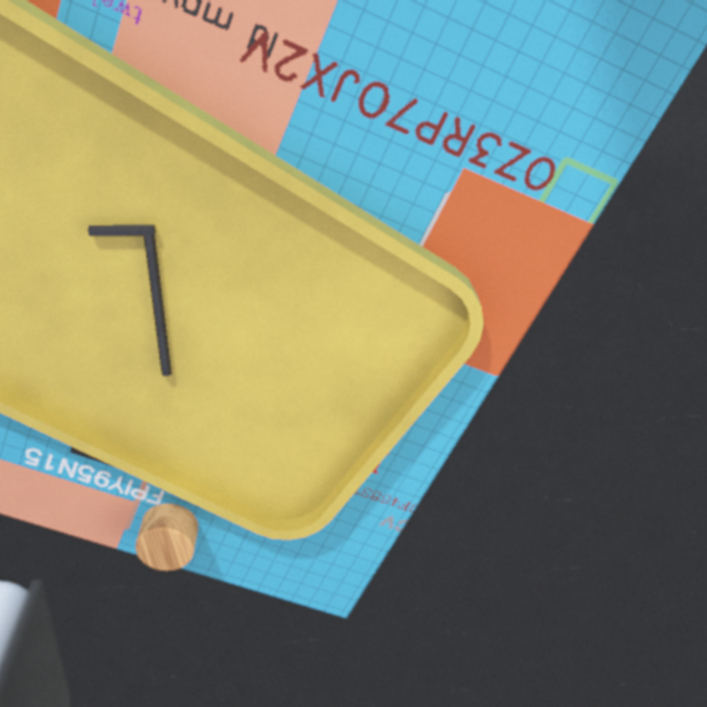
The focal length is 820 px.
- range to the tray near [69, 311] from gripper tips: 30 cm
- the cylinder near [167, 536] left/right from fingers: 9 cm to the left
- the hex key near [153, 282] lateral position vs fingertips: 8 cm to the left
